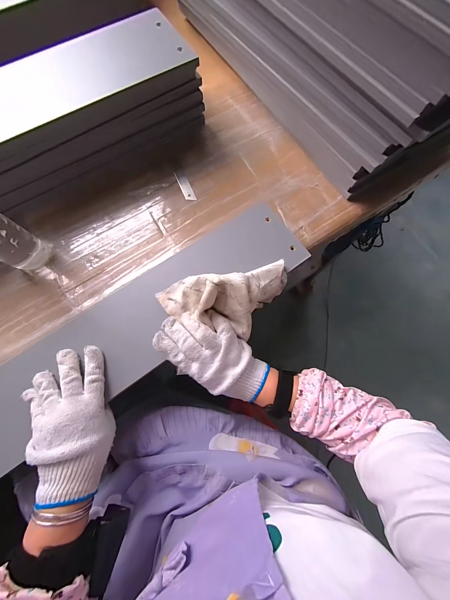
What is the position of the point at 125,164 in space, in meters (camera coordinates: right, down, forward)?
(-0.181, -0.246, 0.424)

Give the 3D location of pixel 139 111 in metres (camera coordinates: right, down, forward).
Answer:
(-0.142, -0.316, 0.390)

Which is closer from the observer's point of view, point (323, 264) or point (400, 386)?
point (323, 264)

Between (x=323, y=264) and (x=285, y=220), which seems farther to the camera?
(x=323, y=264)

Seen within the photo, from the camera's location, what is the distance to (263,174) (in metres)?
0.43

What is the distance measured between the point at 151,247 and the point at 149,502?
15.53 inches

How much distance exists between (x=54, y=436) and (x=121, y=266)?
0.791 feet

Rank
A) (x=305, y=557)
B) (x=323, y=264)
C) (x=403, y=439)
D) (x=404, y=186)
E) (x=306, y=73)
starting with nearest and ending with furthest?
(x=305, y=557), (x=403, y=439), (x=306, y=73), (x=404, y=186), (x=323, y=264)

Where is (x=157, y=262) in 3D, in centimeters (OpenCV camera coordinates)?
(-11.2, -6.3, 38.8)

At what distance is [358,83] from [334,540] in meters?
0.51

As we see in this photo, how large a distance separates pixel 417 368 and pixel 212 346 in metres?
1.30

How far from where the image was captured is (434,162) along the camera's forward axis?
457 mm

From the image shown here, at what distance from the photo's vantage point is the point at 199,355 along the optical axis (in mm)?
308

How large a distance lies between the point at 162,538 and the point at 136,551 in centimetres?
3.6

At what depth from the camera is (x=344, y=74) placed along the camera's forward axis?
32.4 centimetres

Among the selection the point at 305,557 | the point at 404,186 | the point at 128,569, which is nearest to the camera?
the point at 305,557

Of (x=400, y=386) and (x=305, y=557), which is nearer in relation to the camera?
(x=305, y=557)

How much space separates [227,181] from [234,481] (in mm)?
478

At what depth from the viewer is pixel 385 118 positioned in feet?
1.01

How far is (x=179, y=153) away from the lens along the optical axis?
430 millimetres

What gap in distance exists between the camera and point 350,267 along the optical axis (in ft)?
4.21

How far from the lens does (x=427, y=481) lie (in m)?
0.20

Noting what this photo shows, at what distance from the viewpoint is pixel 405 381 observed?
1.14 meters
